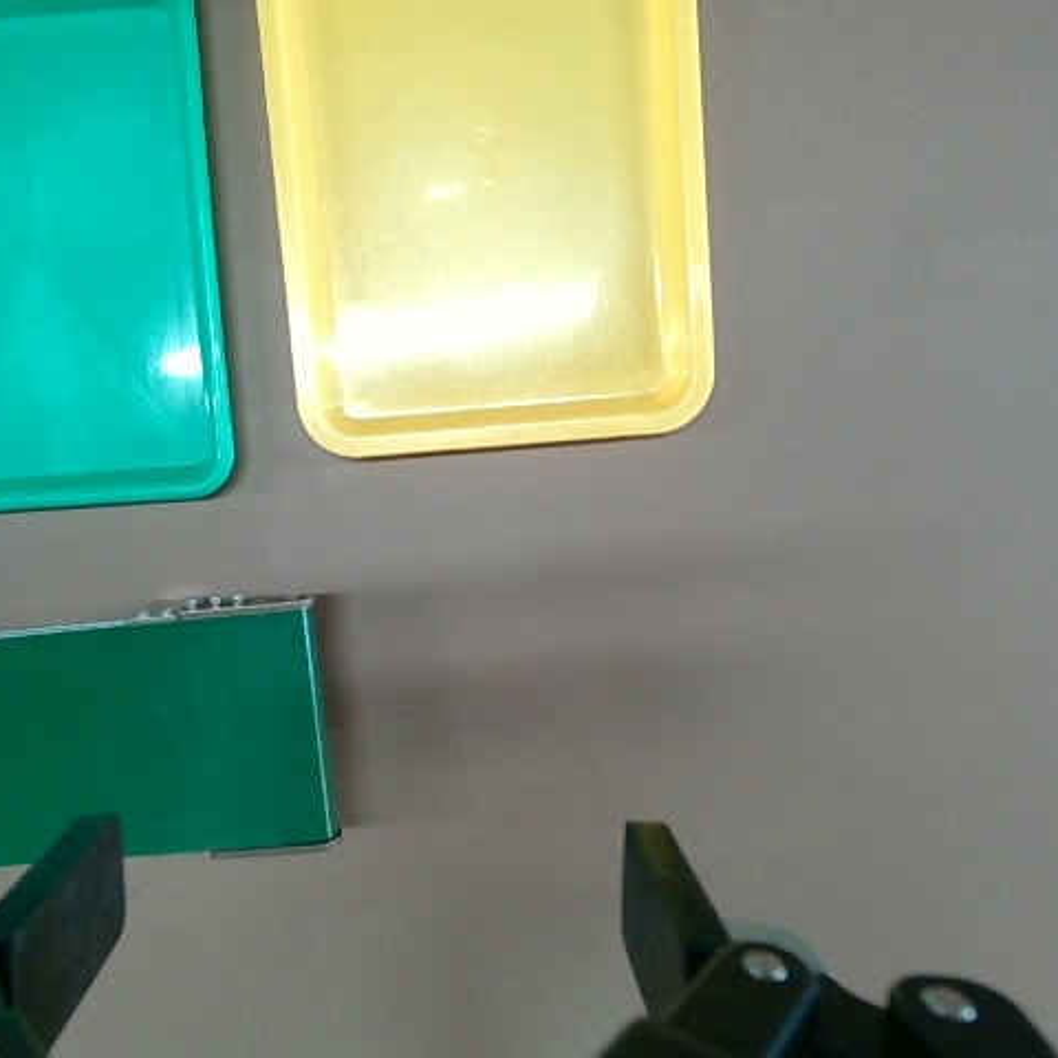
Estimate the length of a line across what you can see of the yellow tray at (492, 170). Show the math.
True size: about 26.5 cm
Edge pixels: (281, 230), (703, 208)
Size in pixels = sqrt((703 - 281)^2 + (230 - 208)^2) = 423 px
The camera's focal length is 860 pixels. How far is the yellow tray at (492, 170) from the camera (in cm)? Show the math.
Distance from the camera = focal length * true size / size in pixels = 860 * 26.5 / 423 = 53.9 cm
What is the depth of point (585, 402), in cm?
56.3
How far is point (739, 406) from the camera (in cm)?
56.3
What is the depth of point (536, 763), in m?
0.596
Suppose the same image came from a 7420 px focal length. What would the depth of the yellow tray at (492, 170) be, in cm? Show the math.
Distance from the camera = focal length * true size / size in pixels = 7420 * 26.5 / 423 = 464.8 cm
